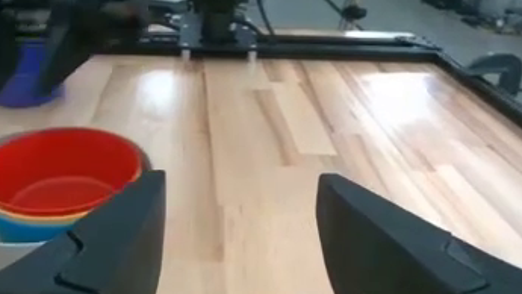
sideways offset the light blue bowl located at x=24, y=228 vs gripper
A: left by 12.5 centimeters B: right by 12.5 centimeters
A

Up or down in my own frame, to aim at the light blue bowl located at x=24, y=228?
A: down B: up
A

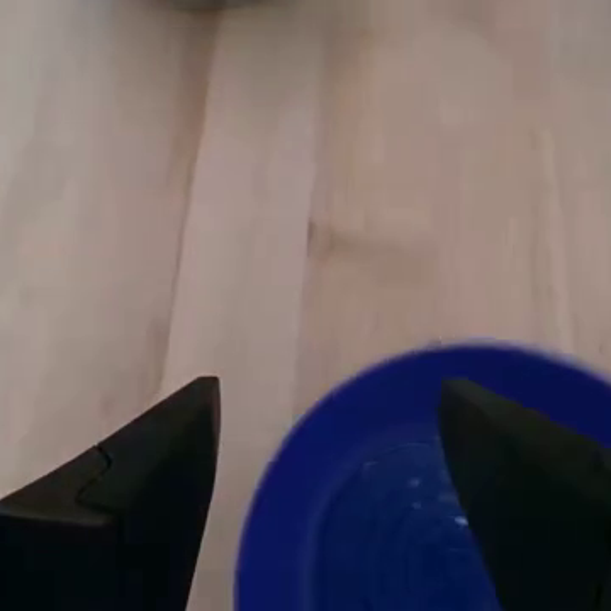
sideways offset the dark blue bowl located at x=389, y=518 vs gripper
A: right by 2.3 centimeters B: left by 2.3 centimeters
A

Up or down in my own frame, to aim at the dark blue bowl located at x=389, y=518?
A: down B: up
A

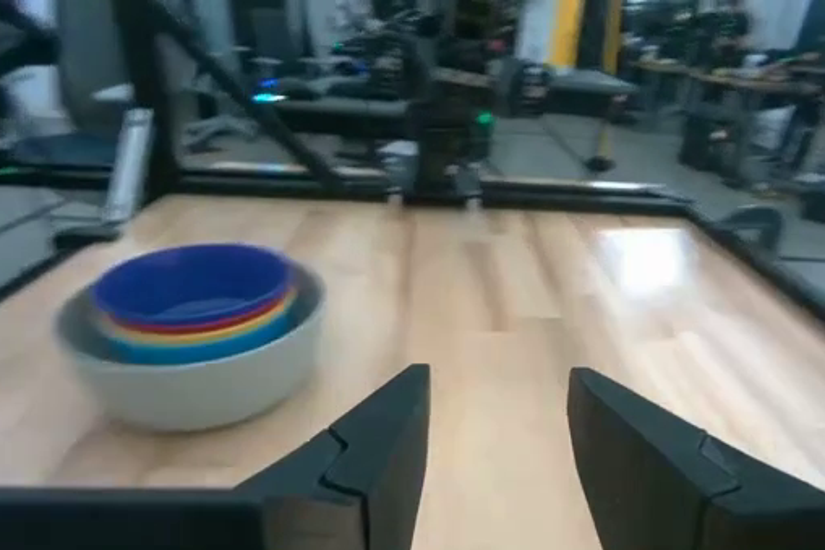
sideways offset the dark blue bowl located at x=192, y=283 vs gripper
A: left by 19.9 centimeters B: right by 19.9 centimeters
A

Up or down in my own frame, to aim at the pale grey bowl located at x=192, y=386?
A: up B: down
B

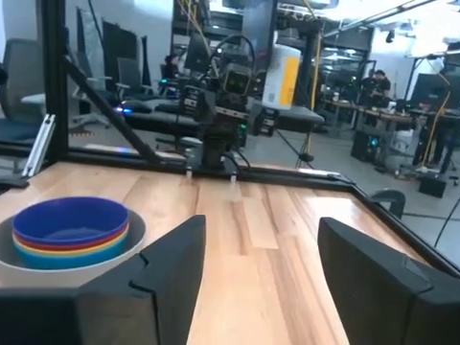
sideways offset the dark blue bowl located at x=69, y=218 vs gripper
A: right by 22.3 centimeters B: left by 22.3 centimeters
B

